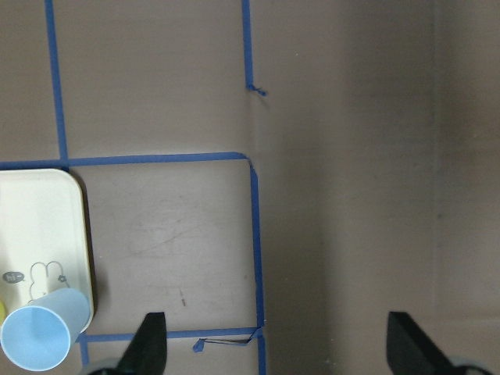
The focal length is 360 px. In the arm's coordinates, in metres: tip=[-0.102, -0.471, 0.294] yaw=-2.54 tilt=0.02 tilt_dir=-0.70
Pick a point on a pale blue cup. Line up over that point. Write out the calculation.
Pale blue cup: pixel (41, 331)
Spot straight below the gripper: (264, 211)
Gap right in the picture ≈ -0.260 m
Gap up in the picture ≈ -0.123 m
Picture right, in the arm's axes = (cos(yaw), sin(yaw)) = (cos(-2.54), sin(-2.54)) = (-0.824, -0.566)
Picture up, in the arm's axes = (-sin(yaw), cos(yaw)) = (0.566, -0.824)
Move = gap right * picture right + gap up * picture up = -0.260 * (-0.824, -0.566) + (-0.123) * (0.566, -0.824) = (0.145, 0.249) m
Goal = tip + move = (-0.102, -0.471) + (0.145, 0.249) = (0.043, -0.222) m
Distance to move = sqrt(0.145^2 + 0.249^2) = 0.288 m
Already lined up (within 0.02 m)? 0.288 >= 0.02, so no
